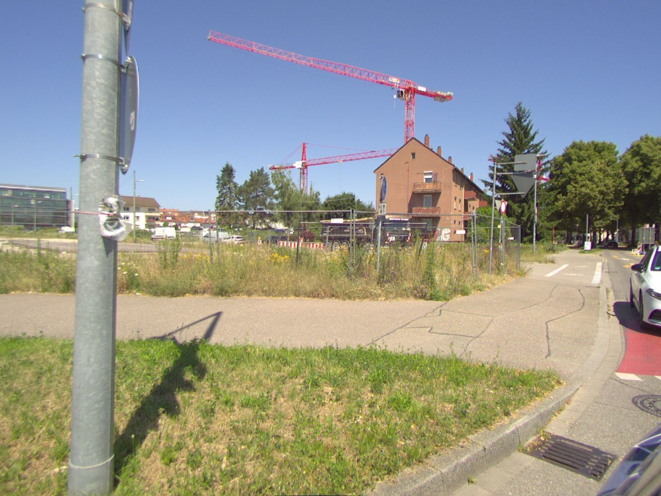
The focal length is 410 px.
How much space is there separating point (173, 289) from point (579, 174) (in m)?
65.5

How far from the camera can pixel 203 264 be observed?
32.9 feet

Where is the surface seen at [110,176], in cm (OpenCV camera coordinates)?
(-113, -36, 207)

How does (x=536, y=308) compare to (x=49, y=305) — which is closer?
(x=49, y=305)

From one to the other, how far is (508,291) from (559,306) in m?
1.88

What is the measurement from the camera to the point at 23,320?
6674 mm

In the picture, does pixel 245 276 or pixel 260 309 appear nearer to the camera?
pixel 260 309

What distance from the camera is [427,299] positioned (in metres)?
9.30

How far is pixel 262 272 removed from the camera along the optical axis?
971cm

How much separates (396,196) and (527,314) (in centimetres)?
4369

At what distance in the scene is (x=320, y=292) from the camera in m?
9.20

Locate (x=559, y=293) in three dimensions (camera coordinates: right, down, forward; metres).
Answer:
(5.80, 1.11, 10.60)

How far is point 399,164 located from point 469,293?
42.4 meters

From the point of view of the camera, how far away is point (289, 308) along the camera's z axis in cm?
794

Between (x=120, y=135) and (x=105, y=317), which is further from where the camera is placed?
(x=105, y=317)

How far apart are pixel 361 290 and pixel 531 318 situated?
3.41 m

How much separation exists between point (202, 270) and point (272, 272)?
1.67m

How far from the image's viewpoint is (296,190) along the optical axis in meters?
70.7

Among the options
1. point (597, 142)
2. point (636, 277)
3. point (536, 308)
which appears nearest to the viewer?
point (536, 308)

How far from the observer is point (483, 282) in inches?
431

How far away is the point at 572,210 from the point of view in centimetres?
6397

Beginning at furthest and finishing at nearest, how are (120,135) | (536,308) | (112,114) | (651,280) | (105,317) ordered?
(536,308) → (651,280) → (105,317) → (120,135) → (112,114)

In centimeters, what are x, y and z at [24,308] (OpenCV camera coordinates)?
(-574, 109, 752)
